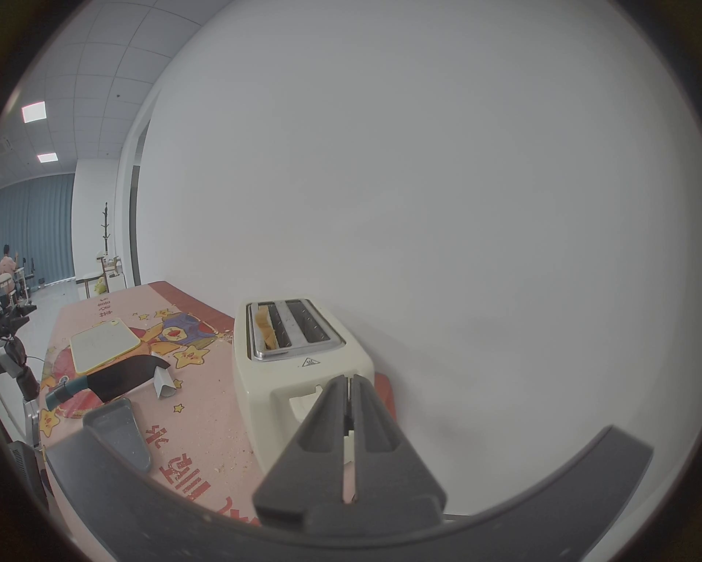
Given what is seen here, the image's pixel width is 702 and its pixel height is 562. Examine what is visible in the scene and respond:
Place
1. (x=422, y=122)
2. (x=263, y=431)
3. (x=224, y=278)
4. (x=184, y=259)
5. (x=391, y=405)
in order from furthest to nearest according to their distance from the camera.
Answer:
(x=184, y=259) → (x=224, y=278) → (x=391, y=405) → (x=422, y=122) → (x=263, y=431)

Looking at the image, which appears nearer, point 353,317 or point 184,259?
point 353,317

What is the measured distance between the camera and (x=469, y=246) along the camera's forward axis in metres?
0.26

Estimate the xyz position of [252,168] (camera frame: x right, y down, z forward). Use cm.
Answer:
(-24.6, -28.4, 39.9)

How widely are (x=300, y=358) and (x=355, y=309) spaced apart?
0.20 meters

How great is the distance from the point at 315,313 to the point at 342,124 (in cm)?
34.9

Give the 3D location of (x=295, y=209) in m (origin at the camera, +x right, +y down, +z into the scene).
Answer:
(-0.113, -0.147, 0.368)

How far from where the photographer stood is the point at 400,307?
1.052 ft

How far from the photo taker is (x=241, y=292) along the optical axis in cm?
48.1

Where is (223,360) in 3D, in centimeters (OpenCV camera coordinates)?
(-27.2, 17.1, 33.9)

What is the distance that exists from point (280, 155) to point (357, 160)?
0.19 m

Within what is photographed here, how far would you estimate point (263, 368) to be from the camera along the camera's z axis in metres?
0.14

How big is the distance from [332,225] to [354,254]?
0.228 feet

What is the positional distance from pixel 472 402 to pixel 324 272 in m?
0.39

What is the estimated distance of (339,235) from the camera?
342mm

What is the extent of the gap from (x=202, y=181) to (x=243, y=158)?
0.797 ft

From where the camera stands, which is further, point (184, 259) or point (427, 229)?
point (184, 259)

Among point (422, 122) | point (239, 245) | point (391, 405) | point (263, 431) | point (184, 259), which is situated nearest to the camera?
point (263, 431)

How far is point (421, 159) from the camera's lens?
26.5 centimetres

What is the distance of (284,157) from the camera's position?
359mm

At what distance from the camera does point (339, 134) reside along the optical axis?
30.6cm

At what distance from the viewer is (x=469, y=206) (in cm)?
25.0

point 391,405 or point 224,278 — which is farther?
point 224,278
